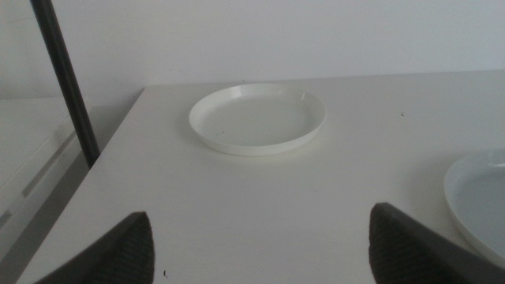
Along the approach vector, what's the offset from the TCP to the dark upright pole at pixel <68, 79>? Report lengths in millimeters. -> 303
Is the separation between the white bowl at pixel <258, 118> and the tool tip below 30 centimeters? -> no
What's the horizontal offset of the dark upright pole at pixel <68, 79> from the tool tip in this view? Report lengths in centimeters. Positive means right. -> -20.9
